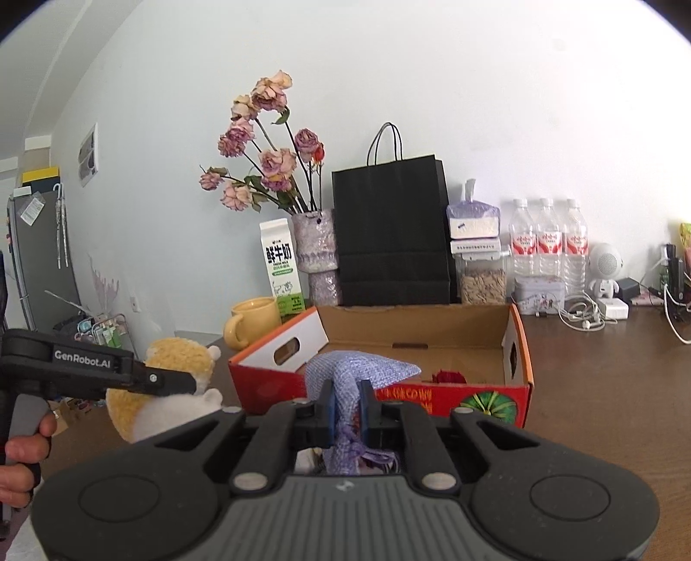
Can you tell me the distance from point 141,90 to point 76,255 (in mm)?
1499

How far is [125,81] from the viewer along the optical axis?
1.062 meters

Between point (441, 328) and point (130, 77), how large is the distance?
1.876 meters

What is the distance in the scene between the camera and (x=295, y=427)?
3.47 inches

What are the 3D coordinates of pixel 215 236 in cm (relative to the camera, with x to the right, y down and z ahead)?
(-46.4, -26.6, 105.1)

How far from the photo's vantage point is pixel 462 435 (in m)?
0.077

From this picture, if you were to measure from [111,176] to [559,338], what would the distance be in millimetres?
2017

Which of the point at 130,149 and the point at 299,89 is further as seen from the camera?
the point at 130,149

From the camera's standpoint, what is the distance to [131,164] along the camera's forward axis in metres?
1.186

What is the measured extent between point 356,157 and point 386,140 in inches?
3.67

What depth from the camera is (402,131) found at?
2.231ft

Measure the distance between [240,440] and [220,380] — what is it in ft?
1.468

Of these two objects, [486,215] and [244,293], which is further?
[244,293]

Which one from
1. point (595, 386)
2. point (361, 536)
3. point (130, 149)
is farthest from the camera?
point (130, 149)

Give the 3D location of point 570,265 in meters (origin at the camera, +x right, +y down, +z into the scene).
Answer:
(0.485, -0.101, 0.567)

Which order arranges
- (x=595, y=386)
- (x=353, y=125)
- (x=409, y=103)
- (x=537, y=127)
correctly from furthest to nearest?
(x=353, y=125) → (x=409, y=103) → (x=537, y=127) → (x=595, y=386)

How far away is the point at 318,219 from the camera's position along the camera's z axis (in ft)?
2.381

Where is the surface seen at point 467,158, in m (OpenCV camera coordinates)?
(0.276, -0.350, 0.638)

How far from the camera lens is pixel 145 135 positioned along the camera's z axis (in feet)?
3.558

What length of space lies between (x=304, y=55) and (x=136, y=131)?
979mm

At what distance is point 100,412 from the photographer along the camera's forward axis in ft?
1.303

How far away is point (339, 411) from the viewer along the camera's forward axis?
0.401ft

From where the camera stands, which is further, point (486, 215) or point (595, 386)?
point (486, 215)
